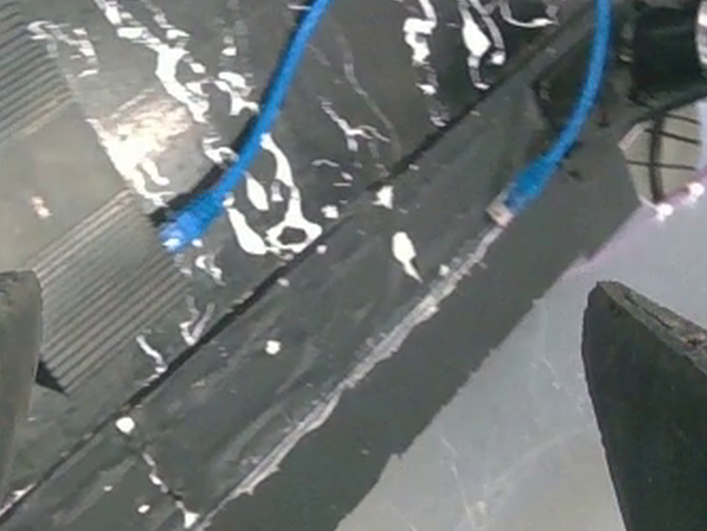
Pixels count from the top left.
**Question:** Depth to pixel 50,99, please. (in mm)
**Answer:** ~331 millimetres

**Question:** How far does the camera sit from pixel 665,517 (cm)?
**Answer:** ~11.9 centimetres

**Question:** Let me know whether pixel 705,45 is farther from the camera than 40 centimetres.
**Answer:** yes

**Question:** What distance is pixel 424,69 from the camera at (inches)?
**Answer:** ~18.9 inches

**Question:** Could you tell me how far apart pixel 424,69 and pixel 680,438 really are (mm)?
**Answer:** ~387 millimetres

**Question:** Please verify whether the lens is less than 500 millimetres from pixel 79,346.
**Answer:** yes

